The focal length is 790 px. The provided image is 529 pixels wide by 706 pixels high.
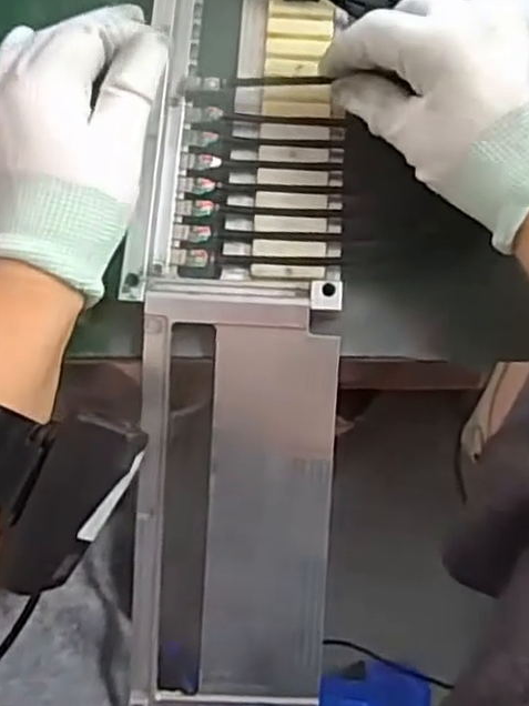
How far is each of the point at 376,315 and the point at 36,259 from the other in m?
0.151

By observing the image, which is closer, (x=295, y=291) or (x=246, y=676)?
(x=295, y=291)

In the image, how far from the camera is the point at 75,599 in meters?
0.401

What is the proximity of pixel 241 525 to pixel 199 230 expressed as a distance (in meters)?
0.137

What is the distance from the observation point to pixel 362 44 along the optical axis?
1.077ft

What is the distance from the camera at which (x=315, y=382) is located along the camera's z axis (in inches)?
14.30

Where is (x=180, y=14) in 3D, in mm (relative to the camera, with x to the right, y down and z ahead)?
(-43, -172, 383)

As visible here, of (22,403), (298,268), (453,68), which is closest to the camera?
(453,68)

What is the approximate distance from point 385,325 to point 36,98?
181 mm

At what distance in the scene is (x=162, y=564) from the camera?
15.28 inches

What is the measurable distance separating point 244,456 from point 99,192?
13.5 cm

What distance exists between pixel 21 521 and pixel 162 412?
2.94 inches

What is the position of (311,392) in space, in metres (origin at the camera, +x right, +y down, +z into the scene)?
(0.022, 0.015, 0.364)

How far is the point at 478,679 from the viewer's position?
0.439m

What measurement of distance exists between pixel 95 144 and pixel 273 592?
0.218m

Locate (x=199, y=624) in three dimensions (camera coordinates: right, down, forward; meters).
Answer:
(-0.029, 0.122, 0.395)

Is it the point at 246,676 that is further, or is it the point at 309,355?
the point at 246,676

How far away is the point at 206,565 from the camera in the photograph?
38.7 cm

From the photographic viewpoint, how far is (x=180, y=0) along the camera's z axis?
1.261ft

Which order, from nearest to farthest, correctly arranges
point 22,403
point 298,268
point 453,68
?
point 453,68 < point 22,403 < point 298,268

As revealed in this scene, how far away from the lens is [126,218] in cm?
33.9

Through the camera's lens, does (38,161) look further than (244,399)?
No

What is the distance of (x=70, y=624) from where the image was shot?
15.69 inches
